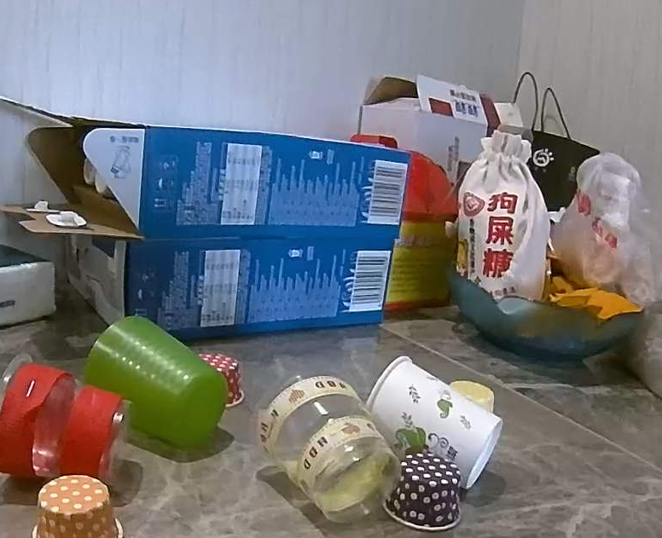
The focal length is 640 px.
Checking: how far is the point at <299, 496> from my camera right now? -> Maybe 36 cm.
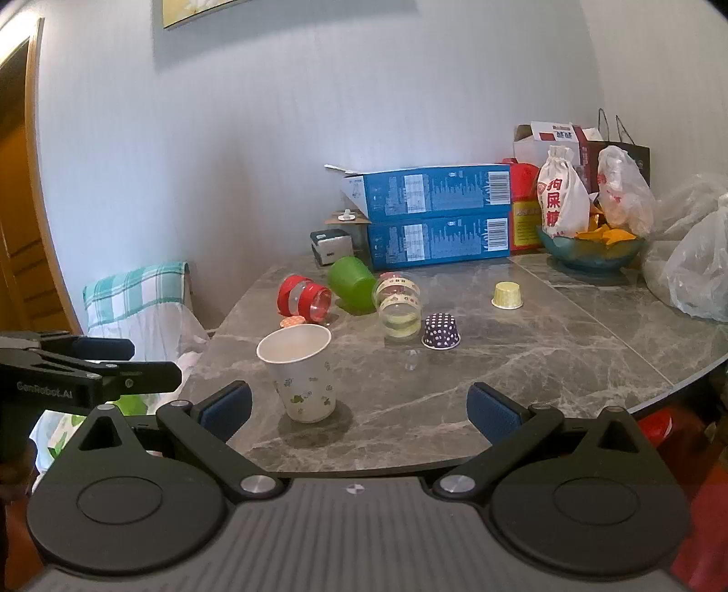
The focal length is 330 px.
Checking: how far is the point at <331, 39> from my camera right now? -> Maybe 71 cm.
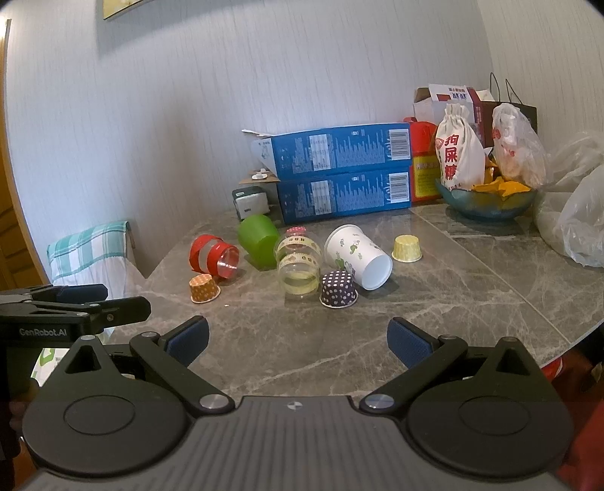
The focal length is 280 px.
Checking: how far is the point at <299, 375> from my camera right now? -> Maybe 25 cm.
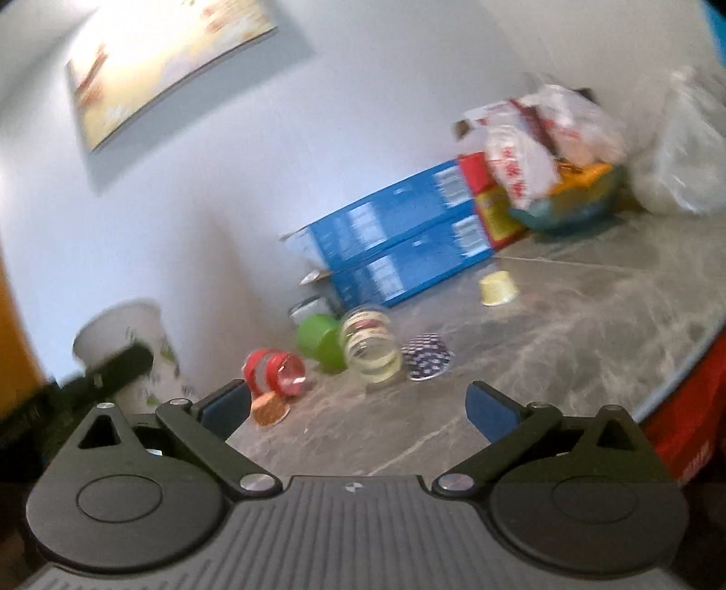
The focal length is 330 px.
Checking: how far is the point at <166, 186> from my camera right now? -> Maybe 79 cm.
